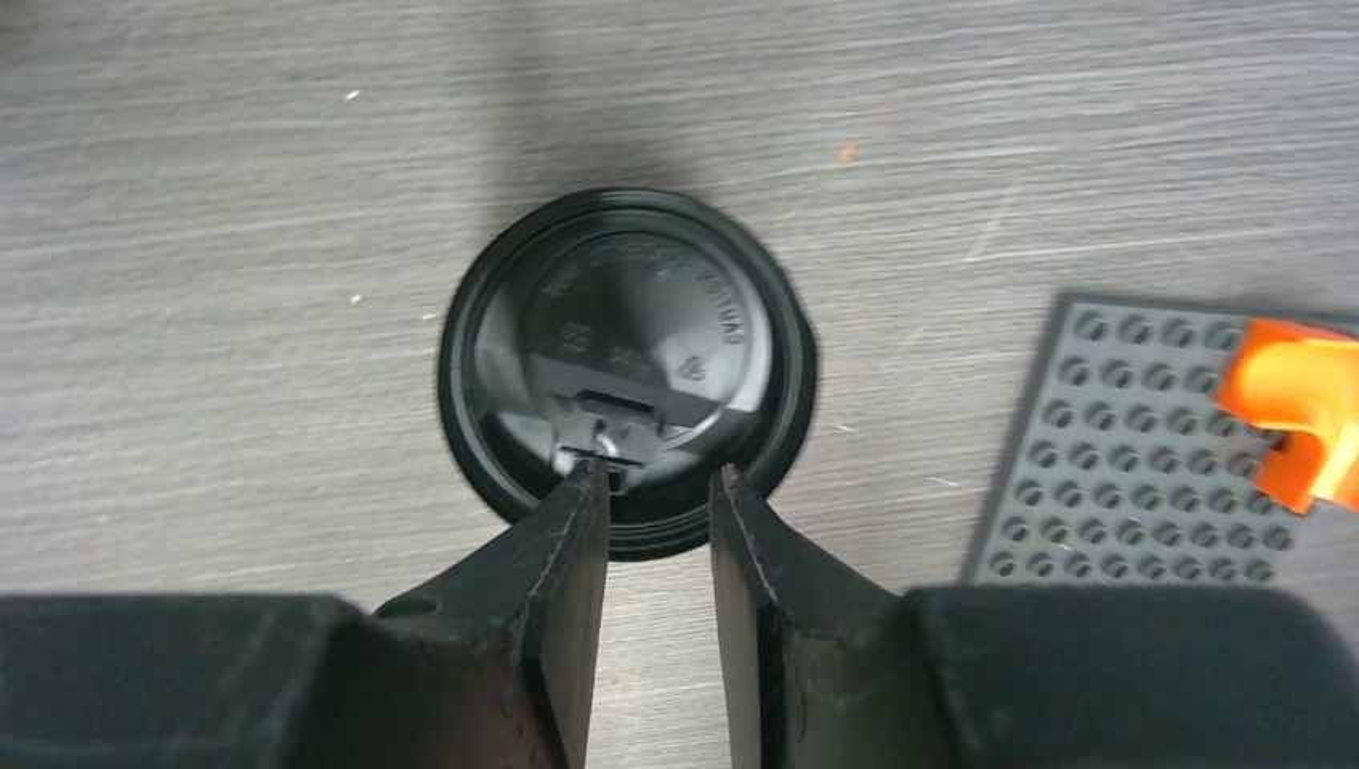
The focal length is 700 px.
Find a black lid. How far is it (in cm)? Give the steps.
Pixel: (630, 351)
Edges: (452, 307), (804, 432)
Size in the image = sqrt((804 - 452)^2 + (432 - 307)^2) = 374 px
Actual size: about 9.3 cm
Depth = focal length * actual size / size in the image = 700 * 9.3 / 374 = 17.4 cm
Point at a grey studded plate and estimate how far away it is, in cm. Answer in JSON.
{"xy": [1125, 505], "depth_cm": 25.8}
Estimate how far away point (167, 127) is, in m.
0.184
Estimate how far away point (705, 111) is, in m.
0.195
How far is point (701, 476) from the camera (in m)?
0.181
